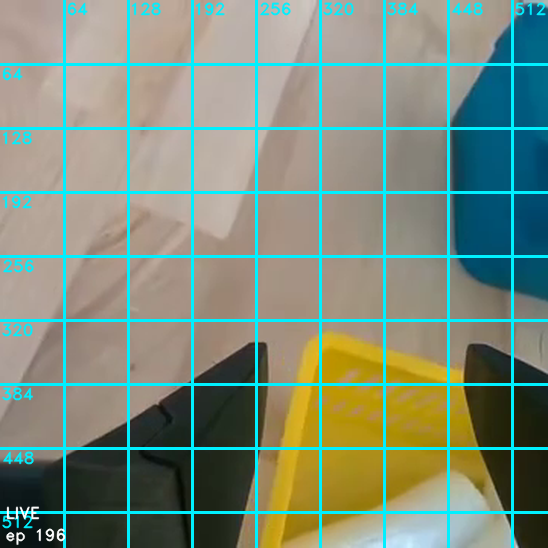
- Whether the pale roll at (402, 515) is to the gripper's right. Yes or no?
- yes
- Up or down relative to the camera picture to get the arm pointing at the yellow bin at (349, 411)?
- down
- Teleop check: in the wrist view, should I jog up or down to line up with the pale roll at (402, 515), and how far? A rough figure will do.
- down by 73 mm
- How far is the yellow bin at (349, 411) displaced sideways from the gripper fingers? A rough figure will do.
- left by 4 mm
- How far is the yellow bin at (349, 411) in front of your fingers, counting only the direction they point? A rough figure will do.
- ~53 mm
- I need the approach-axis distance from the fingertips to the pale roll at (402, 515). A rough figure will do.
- ~27 mm
